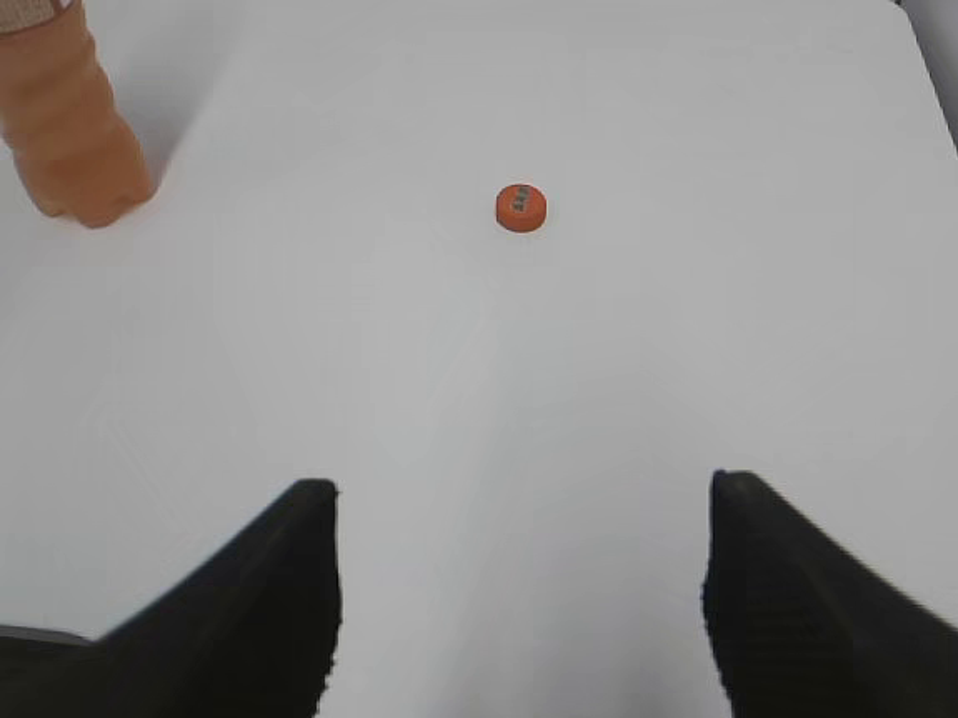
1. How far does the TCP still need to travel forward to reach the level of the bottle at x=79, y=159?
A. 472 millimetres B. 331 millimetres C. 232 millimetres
B
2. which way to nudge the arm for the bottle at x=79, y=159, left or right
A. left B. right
A
